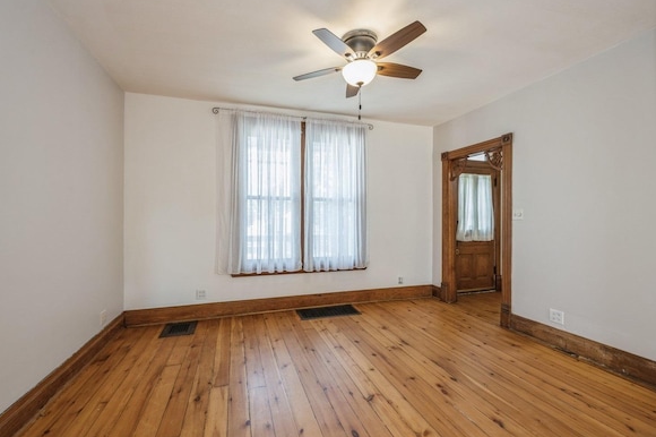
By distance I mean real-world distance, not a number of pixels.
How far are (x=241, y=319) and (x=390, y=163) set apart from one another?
312 cm

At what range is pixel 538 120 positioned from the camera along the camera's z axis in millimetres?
3022

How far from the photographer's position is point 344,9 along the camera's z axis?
1917 mm

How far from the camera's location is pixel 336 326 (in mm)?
3175

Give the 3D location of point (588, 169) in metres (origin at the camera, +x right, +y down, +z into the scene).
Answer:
(2.38, -0.44, 2.61)

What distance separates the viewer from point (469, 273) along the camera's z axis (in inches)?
194

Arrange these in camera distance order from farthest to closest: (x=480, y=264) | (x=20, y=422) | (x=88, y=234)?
(x=480, y=264) → (x=88, y=234) → (x=20, y=422)

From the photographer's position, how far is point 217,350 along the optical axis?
254 centimetres

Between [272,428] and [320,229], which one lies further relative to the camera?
[320,229]

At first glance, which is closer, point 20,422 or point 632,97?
point 20,422

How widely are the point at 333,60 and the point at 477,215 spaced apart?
3.90 metres

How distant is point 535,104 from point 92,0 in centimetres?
402

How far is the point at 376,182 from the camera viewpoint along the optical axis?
4213 mm

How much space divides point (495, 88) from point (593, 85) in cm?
84

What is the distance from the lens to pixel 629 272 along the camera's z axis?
2.31 metres

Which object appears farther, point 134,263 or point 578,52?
point 134,263

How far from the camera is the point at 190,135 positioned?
3.33 m

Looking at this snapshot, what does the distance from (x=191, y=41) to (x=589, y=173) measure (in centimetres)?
369

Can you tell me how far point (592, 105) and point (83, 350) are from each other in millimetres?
4984

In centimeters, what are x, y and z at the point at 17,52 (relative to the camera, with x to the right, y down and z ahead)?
(-184, -97, 155)

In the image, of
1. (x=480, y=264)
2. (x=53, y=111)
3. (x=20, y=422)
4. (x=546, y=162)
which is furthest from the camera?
(x=480, y=264)

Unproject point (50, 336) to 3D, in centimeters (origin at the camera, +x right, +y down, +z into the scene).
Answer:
(-196, 84, 179)

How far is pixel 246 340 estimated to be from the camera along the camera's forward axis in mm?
2763
